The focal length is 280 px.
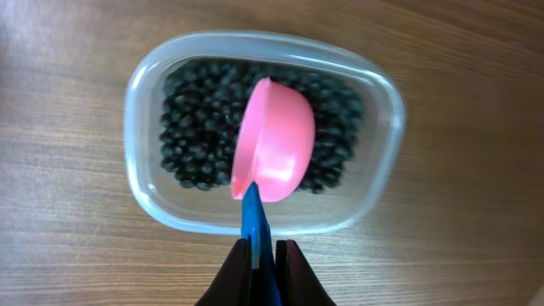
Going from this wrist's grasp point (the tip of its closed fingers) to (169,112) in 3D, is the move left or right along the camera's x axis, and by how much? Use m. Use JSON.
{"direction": "left", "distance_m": 0.062}

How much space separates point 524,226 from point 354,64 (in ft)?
1.231

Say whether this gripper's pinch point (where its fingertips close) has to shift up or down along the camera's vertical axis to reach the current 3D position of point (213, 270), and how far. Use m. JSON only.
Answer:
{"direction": "down", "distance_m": 0.087}

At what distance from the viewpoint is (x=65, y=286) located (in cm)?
25.7

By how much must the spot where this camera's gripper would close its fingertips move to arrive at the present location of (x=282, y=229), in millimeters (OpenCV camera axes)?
(14, 43, 184)

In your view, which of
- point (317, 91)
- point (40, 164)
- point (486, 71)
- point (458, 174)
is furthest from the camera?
point (458, 174)

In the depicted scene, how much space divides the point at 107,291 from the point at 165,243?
3.14 inches

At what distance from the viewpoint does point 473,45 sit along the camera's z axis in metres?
0.239

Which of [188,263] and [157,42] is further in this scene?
[188,263]

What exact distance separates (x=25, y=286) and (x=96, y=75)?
0.694 feet

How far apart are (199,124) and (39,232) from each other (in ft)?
0.587

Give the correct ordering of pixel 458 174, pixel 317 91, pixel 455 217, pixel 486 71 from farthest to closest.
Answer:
1. pixel 455 217
2. pixel 458 174
3. pixel 486 71
4. pixel 317 91

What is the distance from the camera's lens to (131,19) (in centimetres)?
18.4

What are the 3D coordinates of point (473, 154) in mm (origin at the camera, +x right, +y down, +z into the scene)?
(215, 2, 288)

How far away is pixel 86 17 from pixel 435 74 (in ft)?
0.904

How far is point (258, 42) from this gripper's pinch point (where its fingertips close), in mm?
101

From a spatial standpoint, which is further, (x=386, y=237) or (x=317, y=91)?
(x=386, y=237)

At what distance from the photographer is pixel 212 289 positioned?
6.1 centimetres

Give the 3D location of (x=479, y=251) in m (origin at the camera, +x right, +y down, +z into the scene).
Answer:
(0.275, 0.129, 0.356)

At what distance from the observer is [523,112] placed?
0.915 feet

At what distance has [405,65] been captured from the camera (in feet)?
0.768

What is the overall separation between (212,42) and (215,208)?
0.162 metres

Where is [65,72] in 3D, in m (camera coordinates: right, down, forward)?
(-0.141, -0.055, 0.189)

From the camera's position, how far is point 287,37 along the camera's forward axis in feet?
0.680

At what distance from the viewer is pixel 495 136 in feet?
0.932

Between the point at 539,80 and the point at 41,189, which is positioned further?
the point at 539,80

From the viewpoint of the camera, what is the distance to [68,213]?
229 millimetres
